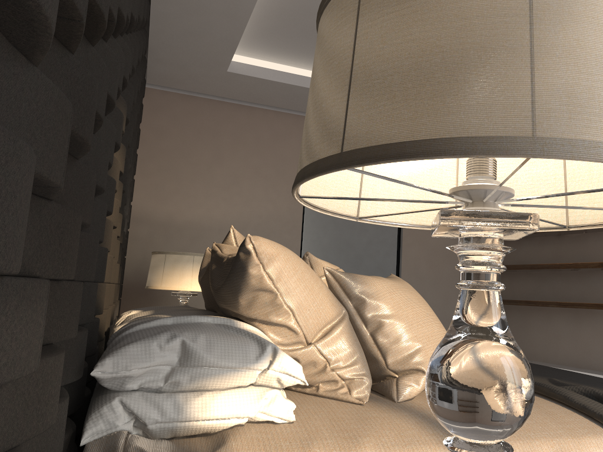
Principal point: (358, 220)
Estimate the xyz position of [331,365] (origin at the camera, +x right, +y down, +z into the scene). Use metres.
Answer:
(-0.08, 0.40, 1.43)

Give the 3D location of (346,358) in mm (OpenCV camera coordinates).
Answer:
(-34, 386, 1451)

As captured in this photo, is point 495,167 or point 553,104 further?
point 495,167

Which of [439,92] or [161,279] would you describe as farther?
[161,279]

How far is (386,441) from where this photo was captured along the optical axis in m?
1.18

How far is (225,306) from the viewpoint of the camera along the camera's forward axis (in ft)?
4.85

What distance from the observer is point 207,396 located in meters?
1.13

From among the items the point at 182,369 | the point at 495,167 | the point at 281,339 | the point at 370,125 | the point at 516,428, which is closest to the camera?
the point at 370,125

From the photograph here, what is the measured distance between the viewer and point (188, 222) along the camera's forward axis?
4.23 m

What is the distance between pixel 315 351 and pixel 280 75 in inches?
119

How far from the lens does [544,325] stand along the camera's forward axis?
476 cm

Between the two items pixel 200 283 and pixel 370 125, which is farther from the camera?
pixel 200 283

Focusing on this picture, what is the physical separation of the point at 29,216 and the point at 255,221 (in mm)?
3859

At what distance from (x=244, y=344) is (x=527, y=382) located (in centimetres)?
80

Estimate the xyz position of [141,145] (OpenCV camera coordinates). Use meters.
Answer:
(-1.75, -0.60, 4.16)

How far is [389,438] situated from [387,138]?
937 millimetres

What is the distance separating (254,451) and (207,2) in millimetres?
2622

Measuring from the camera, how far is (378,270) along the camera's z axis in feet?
16.0

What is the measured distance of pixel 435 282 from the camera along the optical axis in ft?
16.5

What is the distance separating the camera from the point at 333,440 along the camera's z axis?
3.75 feet

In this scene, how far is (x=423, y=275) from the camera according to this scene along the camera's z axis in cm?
499

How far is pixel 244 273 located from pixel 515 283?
4195mm

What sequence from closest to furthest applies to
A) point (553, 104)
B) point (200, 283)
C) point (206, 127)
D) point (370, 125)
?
1. point (553, 104)
2. point (370, 125)
3. point (200, 283)
4. point (206, 127)
